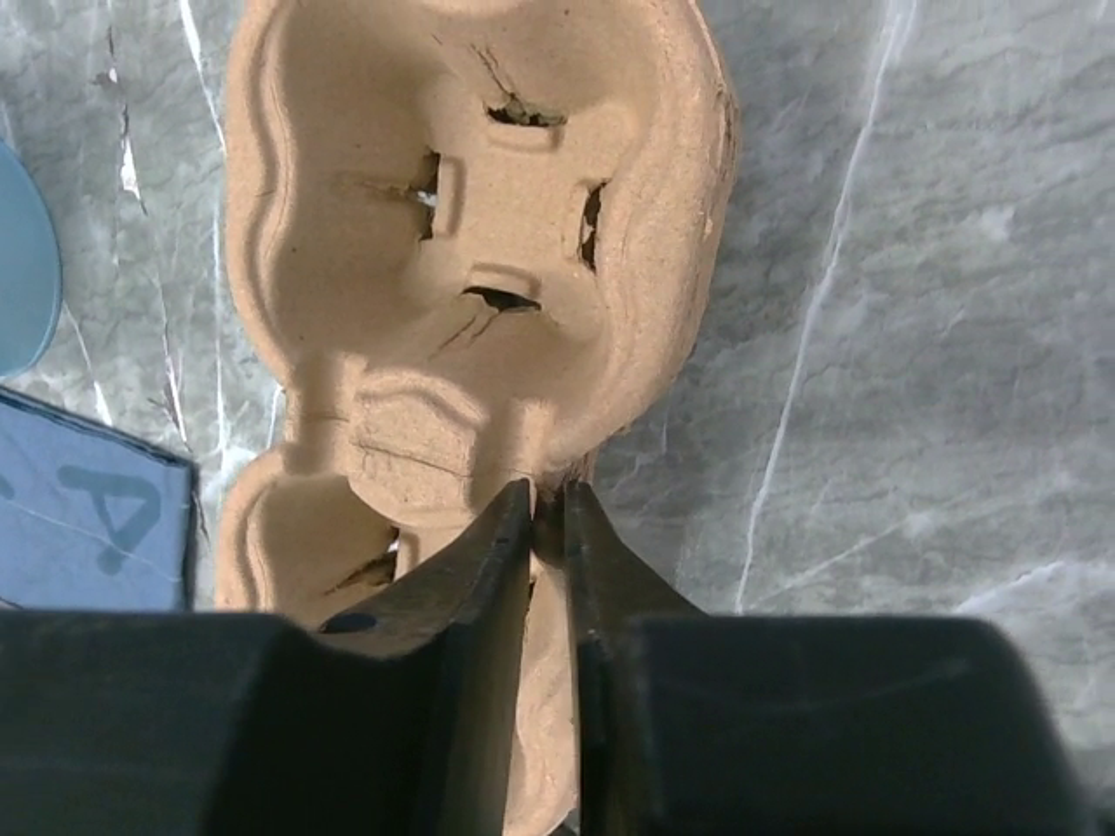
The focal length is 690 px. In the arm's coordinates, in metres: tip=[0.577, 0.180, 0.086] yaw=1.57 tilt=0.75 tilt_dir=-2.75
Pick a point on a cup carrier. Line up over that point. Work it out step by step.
Cup carrier: pixel (471, 209)
Where the gripper would land: (624, 437)
Gap right in the picture ≈ -0.033 m
Gap up in the picture ≈ 0.065 m
Picture right, in the arm's axes = (cos(yaw), sin(yaw)) = (cos(1.57), sin(1.57)) = (0.001, 1.000)
Picture up, in the arm's axes = (-sin(yaw), cos(yaw)) = (-1.000, 0.001)
Move = gap right * picture right + gap up * picture up = -0.033 * (0.001, 1.000) + 0.065 * (-1.000, 0.001) = (-0.065, -0.033) m
Goal = tip + move = (0.577, 0.180) + (-0.065, -0.033) = (0.512, 0.147) m
Length of the move = sqrt((-0.065)^2 + (-0.033)^2) = 0.073 m
Already lined up (within 0.02 m)? 0.073 >= 0.02, so no
